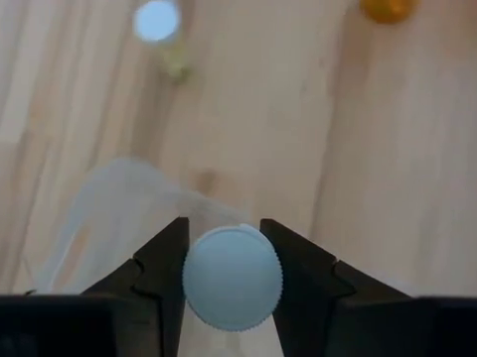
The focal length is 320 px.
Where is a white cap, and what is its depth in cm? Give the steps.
Position in the image: (232, 269)
Opposite edges: (232, 227), (232, 330)
Size in the image = 330 - 227 = 103 px
Real size: about 2.5 cm
Depth = focal length * real size / size in the image = 320 * 2.5 / 103 = 7.8 cm
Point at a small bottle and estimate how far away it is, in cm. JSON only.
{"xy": [157, 18], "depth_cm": 18.4}
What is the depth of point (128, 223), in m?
0.237
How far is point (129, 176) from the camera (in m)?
0.241
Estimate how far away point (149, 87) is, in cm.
24.8
